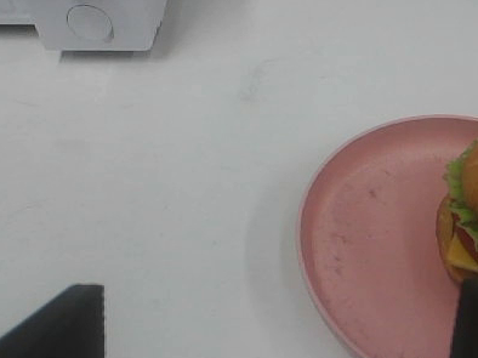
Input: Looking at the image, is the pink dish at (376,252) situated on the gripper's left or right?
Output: Right.
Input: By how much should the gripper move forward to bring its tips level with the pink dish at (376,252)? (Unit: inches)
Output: It's 9.9 inches.
